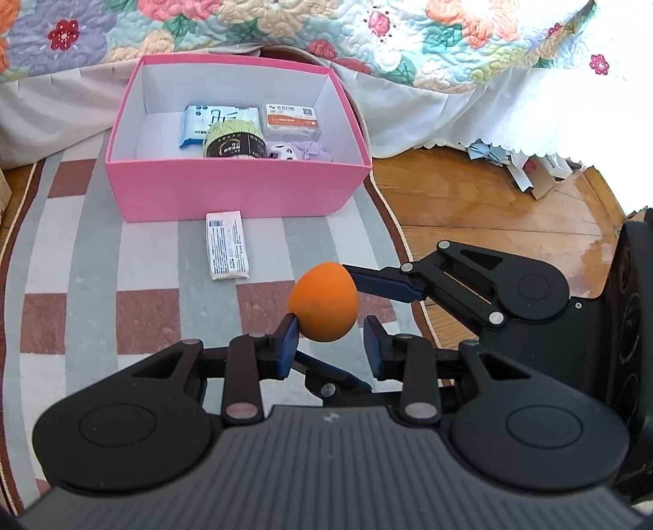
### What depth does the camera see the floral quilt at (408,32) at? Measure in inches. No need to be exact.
14 in

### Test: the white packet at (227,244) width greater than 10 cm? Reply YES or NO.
NO

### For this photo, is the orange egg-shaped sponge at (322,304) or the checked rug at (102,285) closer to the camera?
The orange egg-shaped sponge

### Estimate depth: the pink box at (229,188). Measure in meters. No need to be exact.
0.30 m

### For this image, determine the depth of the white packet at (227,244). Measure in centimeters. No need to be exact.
32 cm

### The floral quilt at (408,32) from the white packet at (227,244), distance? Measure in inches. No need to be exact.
16 in

